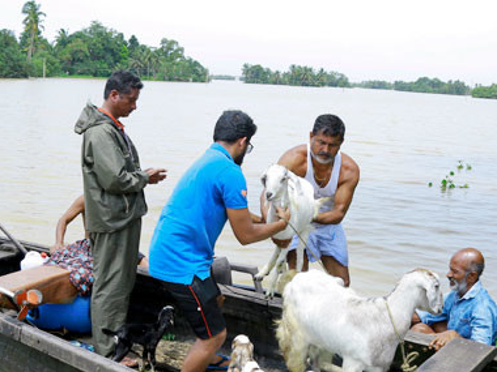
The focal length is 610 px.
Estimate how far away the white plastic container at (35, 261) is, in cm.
609.4
